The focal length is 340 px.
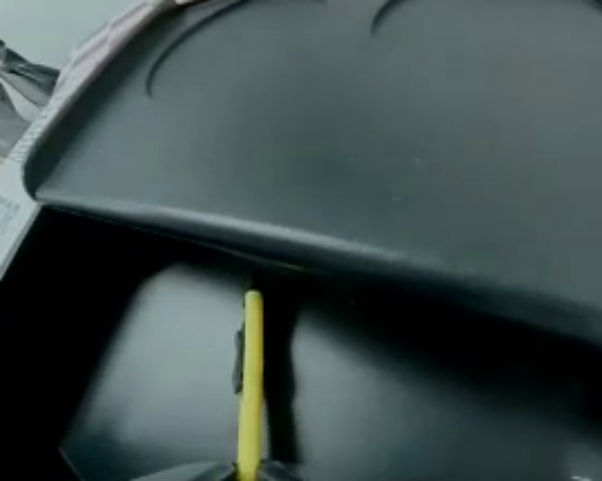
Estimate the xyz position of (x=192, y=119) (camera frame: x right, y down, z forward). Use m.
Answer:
(-0.035, -0.042, 0.109)

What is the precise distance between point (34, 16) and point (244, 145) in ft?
8.535

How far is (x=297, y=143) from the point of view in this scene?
0.087 m

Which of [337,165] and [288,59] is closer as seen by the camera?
[337,165]

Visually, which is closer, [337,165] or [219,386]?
[337,165]

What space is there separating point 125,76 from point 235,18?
0.197 ft

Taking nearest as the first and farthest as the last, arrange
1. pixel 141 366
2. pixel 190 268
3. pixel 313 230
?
pixel 313 230, pixel 141 366, pixel 190 268

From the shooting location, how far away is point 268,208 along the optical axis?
7.8 cm

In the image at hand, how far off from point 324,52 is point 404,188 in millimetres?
63

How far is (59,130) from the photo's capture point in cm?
13.1

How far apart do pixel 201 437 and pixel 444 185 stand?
0.117m

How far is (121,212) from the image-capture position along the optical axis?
96mm

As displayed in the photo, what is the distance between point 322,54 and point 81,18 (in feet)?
8.095

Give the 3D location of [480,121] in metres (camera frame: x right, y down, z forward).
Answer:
(0.041, -0.028, 0.074)

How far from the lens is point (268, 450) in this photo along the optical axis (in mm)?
99

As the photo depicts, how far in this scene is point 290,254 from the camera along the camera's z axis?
73 mm

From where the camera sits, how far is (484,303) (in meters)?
0.057

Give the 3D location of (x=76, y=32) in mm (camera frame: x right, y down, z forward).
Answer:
(-1358, -1402, 1745)

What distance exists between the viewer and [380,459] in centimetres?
9.0

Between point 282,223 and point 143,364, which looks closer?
point 282,223

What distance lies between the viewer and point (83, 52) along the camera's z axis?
1.773 feet

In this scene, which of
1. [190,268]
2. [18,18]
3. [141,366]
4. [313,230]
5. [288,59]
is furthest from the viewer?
[18,18]
